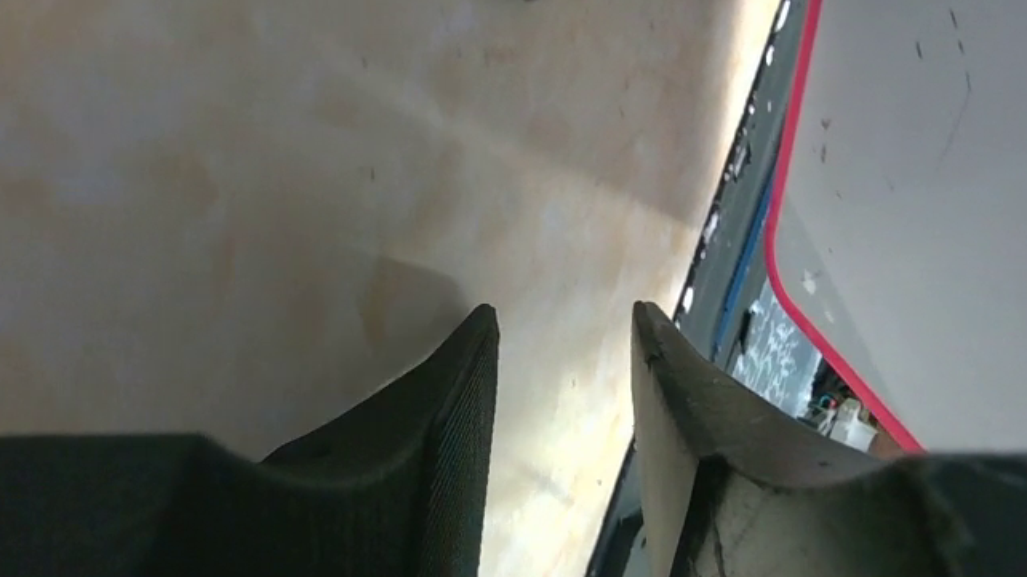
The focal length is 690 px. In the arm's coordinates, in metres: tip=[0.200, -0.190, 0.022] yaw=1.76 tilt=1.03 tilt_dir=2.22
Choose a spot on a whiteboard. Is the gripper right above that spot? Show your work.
Whiteboard: at (1000, 222)
Where the gripper would land: (498, 293)
Gap right in the image ≈ 0.083 m
Gap up in the image ≈ 0.010 m
Image right, in the arm's axes = (cos(yaw), sin(yaw)) = (cos(1.76), sin(1.76)) = (-0.188, 0.982)
Image up, in the arm's axes = (-sin(yaw), cos(yaw)) = (-0.982, -0.188)
Move = gap right · image right + gap up · image up = 0.083 · (-0.188, 0.982) + 0.010 · (-0.982, -0.188) = (-0.025, 0.080) m
Target = tip + move = (0.200, -0.190) + (-0.025, 0.080) = (0.175, -0.110) m
Length of the move = √((-0.025)² + 0.080²) = 0.084 m
Lined up (within 0.02 m)? 0.084 ≥ 0.02, so no
